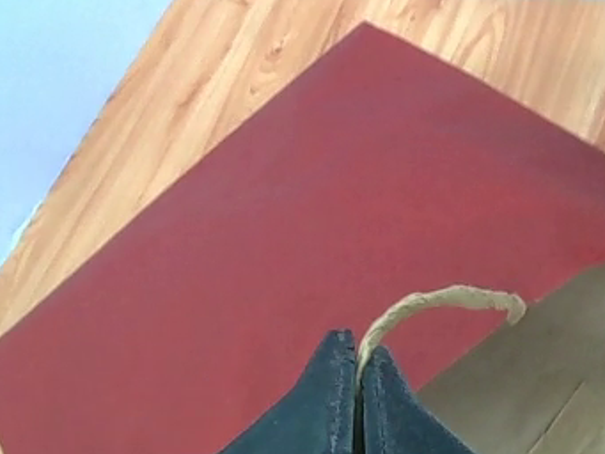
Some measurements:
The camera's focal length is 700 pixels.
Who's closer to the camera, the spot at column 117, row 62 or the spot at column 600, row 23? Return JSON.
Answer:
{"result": "spot at column 600, row 23"}
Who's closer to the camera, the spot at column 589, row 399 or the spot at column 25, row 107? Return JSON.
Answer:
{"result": "spot at column 589, row 399"}
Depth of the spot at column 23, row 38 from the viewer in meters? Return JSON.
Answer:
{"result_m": 0.593}
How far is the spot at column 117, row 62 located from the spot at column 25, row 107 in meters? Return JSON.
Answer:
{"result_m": 0.112}
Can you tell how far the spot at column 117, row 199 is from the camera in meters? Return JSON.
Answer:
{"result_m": 0.600}
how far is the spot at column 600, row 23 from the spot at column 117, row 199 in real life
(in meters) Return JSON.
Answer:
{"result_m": 0.414}
